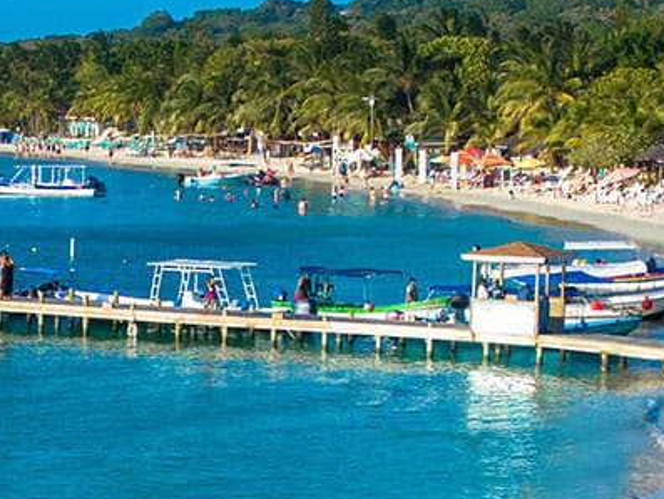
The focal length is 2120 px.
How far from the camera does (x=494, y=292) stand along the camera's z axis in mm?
44530

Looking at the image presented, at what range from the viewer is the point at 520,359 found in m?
42.3

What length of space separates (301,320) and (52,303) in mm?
6129

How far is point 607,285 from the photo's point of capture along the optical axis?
4739cm

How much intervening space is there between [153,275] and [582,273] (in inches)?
512

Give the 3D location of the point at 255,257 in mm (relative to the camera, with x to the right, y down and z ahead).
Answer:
(-2331, 227, 63907)

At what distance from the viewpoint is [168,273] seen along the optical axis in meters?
58.5

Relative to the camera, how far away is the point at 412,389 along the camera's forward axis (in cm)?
3828

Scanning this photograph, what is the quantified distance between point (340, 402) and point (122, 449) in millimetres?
6033

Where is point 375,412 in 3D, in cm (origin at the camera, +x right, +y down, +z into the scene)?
(65, 267, 3552)

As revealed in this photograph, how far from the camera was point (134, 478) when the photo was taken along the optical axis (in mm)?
29335

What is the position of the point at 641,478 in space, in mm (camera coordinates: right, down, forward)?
(4027, 3065, 29912)

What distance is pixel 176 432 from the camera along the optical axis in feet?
109

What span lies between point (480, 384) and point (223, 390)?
465 cm

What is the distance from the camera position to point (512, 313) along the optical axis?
138 ft

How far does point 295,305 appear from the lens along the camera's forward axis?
44852mm

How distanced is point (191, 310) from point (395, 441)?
12.9m
